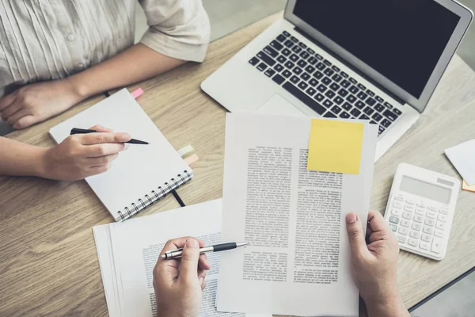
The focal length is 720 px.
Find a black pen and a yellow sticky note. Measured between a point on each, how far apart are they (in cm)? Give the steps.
Black pen: at (203, 250), depth ≈ 105.0 cm
Yellow sticky note: at (335, 146), depth ≈ 105.3 cm
Difference across the image ≈ 24.6 cm
Depth difference = 105.3 - 105.0 = 0.3 cm
Straight-line distance = sqrt(difference across the image^2 + depth difference^2) = sqrt(24.6^2 + 0.3^2) = 24.6 cm
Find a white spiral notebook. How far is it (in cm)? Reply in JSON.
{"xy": [132, 163], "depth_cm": 114.4}
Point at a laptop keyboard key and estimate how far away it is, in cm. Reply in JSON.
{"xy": [304, 97], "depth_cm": 120.3}
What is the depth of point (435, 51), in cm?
110.3
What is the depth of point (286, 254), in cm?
106.5
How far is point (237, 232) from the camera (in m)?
1.06
